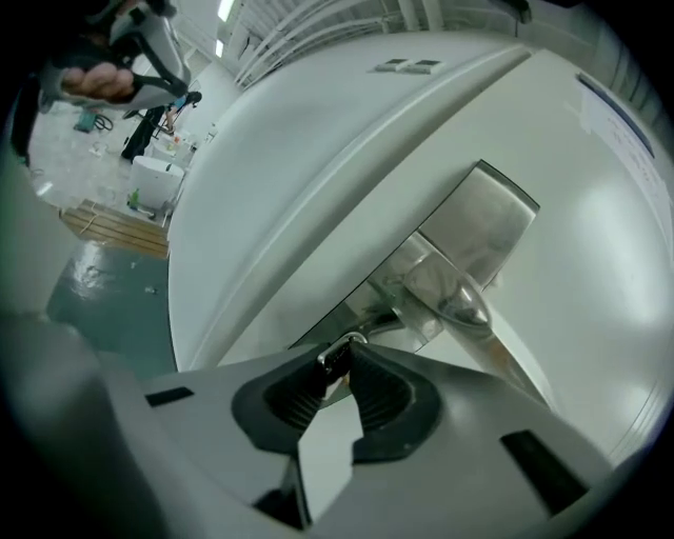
distance from camera to pixel column 464, row 247 ... 109 millimetres.
pixel column 265, row 268 depth ... 230 millimetres.
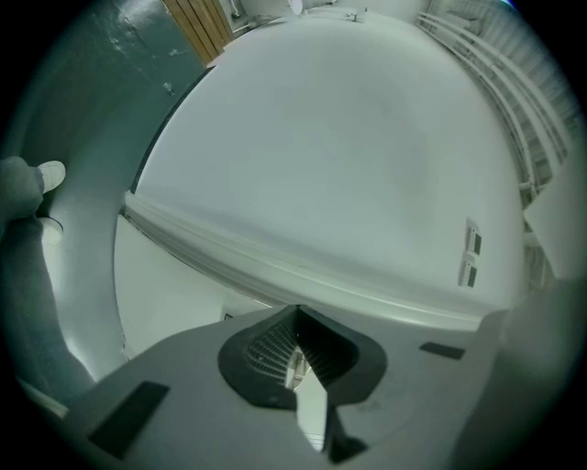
distance from camera to pixel column 337, row 174 ... 324 millimetres.
pixel column 374, row 285 depth ... 293 millimetres.
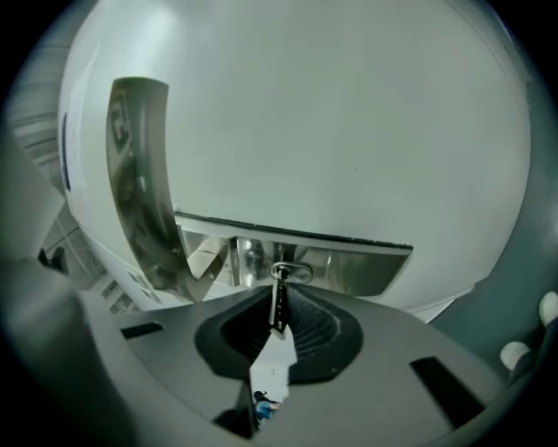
distance from camera to pixel column 267, row 227 ... 119 millimetres.
pixel column 253, row 171 depth ... 100 millimetres.
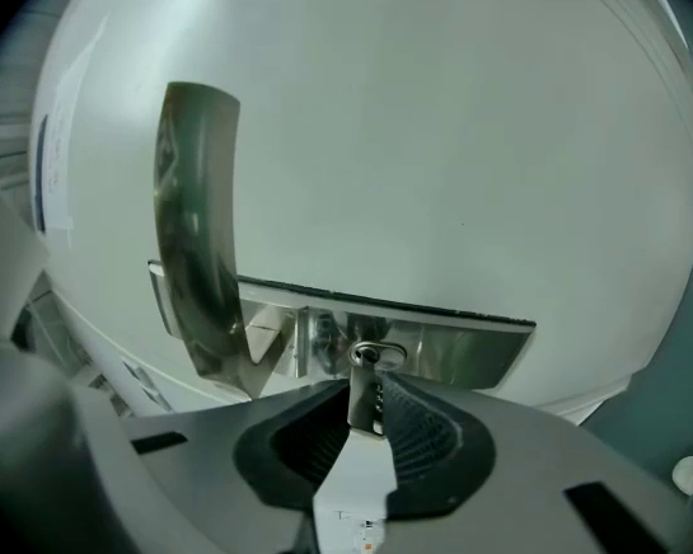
distance from camera to pixel column 238, row 202 ... 119 millimetres.
pixel column 263, row 207 depth ... 119 millimetres.
